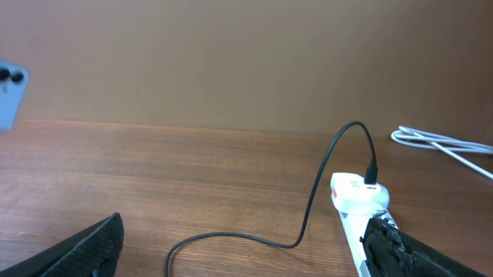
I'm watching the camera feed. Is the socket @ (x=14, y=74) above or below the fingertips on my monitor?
Above
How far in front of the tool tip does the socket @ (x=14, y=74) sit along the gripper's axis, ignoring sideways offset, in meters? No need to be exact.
0.18 m
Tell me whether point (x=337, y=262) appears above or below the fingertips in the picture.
Below
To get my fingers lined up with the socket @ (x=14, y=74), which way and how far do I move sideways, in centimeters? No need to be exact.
Left by 23 cm
